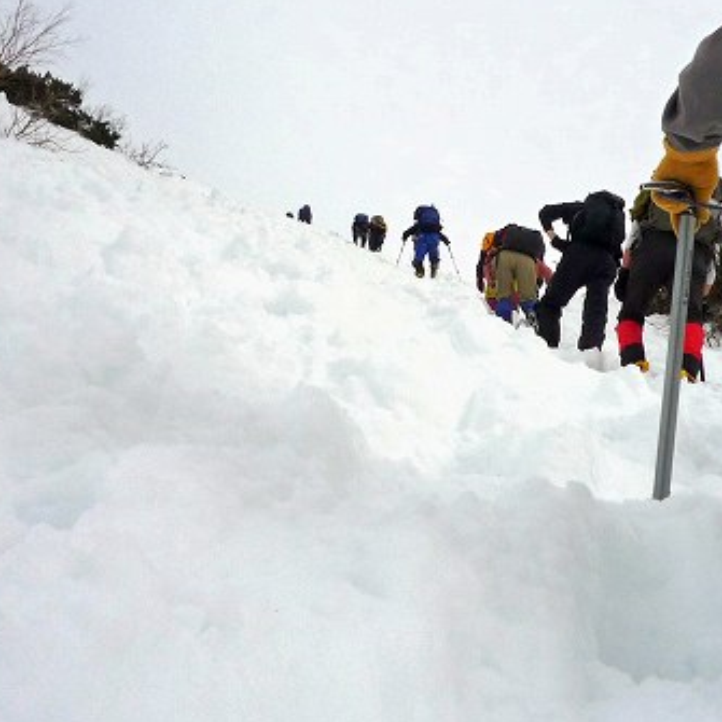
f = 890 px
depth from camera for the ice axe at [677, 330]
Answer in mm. 1462 millimetres.
